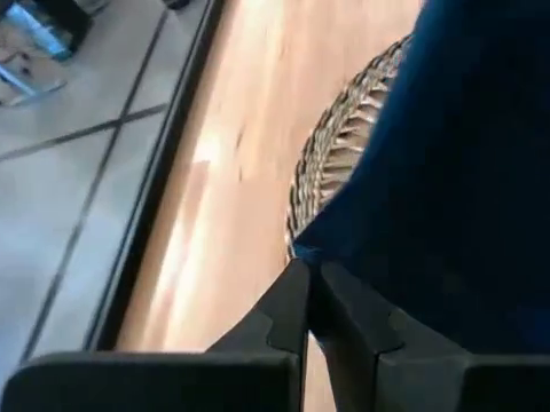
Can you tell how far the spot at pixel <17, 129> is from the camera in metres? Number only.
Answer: 3.10
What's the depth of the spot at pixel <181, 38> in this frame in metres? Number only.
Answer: 2.48
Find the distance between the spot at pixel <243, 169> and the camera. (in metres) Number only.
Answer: 0.38
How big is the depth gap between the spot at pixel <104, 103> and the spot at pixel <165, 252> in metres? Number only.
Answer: 2.19
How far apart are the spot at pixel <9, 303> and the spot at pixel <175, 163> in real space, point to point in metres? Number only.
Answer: 2.09
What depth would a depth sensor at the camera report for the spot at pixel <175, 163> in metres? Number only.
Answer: 0.44
